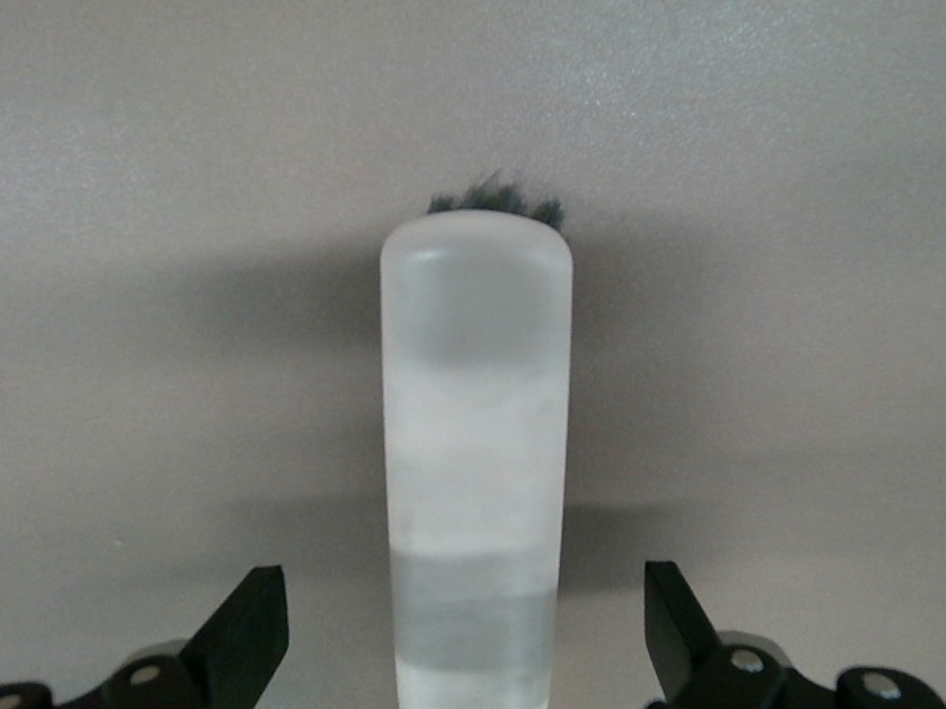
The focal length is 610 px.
The brush handle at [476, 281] sideways from the fingers: how far? Use a full sentence.
=> Laterally, the brush handle lies away from the gripper tips by 0.4 centimeters right.
